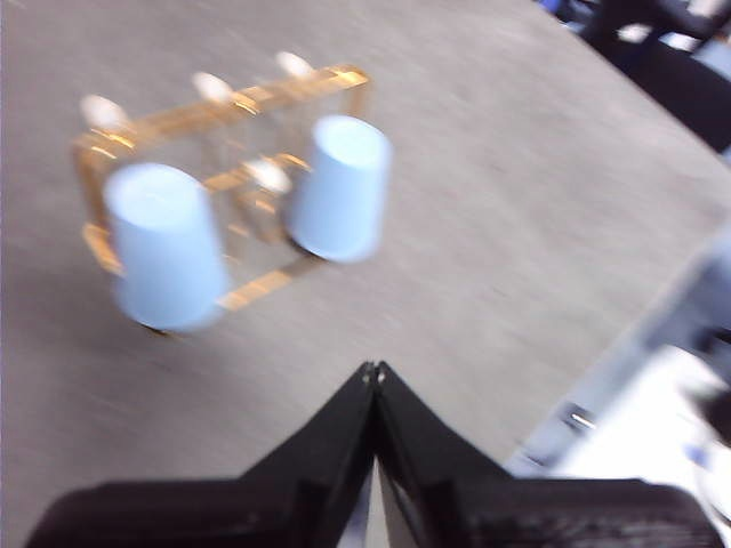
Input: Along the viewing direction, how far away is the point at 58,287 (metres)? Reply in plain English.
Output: The depth of the point at 58,287 is 0.453 metres.
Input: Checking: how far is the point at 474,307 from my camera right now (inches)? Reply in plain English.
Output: In this image, the depth of the point at 474,307 is roughly 21.7 inches.
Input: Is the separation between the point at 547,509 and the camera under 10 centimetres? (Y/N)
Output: Y
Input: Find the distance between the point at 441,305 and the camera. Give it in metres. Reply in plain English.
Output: The z-distance from the camera to the point at 441,305 is 0.542 metres.
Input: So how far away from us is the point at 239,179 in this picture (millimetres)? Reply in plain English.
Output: Along the camera's viewing axis, the point at 239,179 is 559 millimetres out.
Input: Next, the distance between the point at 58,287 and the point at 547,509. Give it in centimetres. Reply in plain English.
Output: In the real scene, the point at 58,287 and the point at 547,509 are separated by 49.4 centimetres, point to point.
